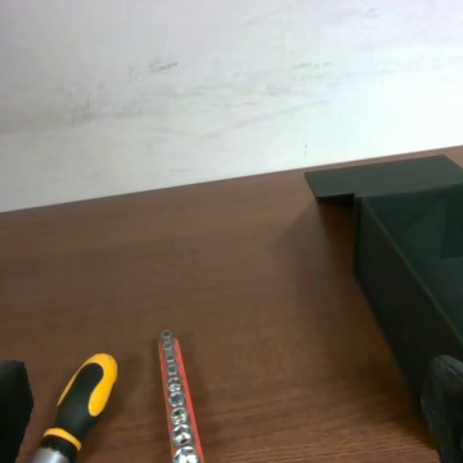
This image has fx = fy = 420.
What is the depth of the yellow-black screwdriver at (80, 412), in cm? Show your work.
Actual size ≈ 2.8 cm
Opposite edges: (57, 401), (95, 420)
Size in the image = sqrt((95 - 57)^2 + (420 - 401)^2) = 42 px
Depth = focal length * actual size / size in the image = 420 * 2.8 / 42 = 28.0 cm
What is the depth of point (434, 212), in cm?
36.2
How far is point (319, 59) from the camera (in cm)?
55.6
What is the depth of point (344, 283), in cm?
37.8
